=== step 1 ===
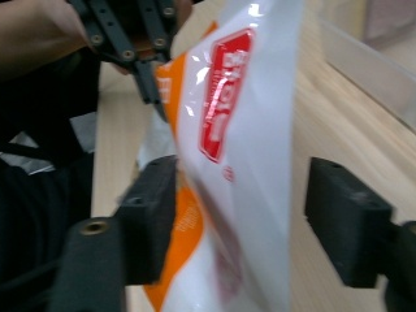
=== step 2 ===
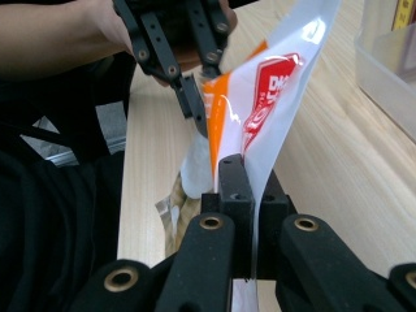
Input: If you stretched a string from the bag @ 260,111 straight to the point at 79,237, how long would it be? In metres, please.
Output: About 0.272 meters.
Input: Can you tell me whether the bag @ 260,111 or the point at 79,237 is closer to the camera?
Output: The bag @ 260,111.
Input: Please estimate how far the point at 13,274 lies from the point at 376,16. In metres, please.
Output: About 0.413 meters.
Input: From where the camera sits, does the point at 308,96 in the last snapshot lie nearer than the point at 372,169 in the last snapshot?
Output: No.
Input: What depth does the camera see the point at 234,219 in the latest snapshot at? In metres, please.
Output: About 0.078 meters.
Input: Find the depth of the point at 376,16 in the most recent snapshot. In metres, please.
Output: About 0.263 meters.
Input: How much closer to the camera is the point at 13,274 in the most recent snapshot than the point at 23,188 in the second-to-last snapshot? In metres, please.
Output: 0.081 meters.
